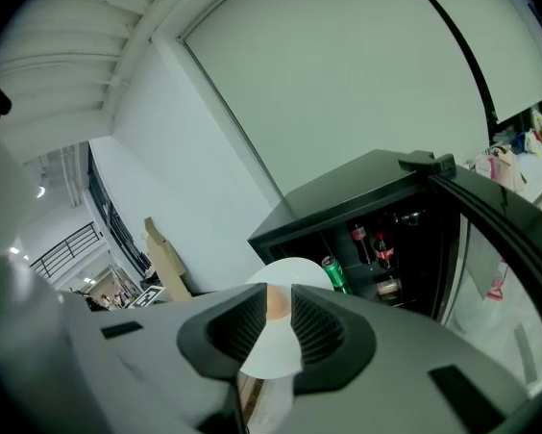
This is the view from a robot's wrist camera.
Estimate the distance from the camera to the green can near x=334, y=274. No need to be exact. Estimated at 461 millimeters.
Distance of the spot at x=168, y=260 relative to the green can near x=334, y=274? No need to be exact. I get 1600 millimeters.
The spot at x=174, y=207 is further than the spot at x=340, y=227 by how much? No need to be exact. Roughly 587 millimeters.
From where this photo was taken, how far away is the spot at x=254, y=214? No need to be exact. That's 862 millimeters.
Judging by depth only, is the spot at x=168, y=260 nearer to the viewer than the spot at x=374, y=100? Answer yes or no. No
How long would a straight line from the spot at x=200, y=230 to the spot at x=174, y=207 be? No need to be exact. Estimated: 315 millimeters.
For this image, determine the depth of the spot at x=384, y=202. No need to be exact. Roughly 175 millimeters.
